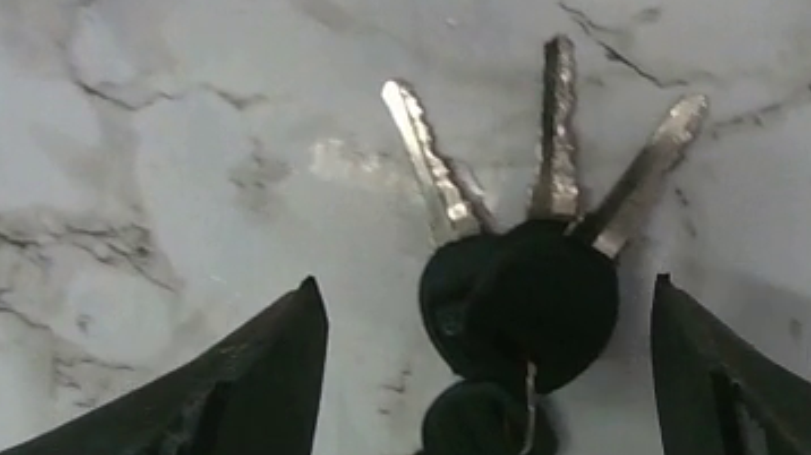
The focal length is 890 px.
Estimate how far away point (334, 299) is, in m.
0.200
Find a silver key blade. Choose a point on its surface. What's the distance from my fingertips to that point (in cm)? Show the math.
Where the fingertips would meet: pixel (486, 312), depth ~ 14.9 cm
Silver key blade: pixel (615, 222), depth ~ 17.3 cm
Forward = object depth - fingertip depth = 17.3 - 14.9 = 2.4 cm
Right of the fingertips ~ 2.4 cm
Down from the fingertips ~ -1.4 cm
Straight-line distance = sqrt(forward**2 + right**2 + down**2) = sqrt(2.4**2 + 2.4**2 + (-1.4)**2) = 3.7 cm
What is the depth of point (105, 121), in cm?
21.4
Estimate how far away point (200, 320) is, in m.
0.215
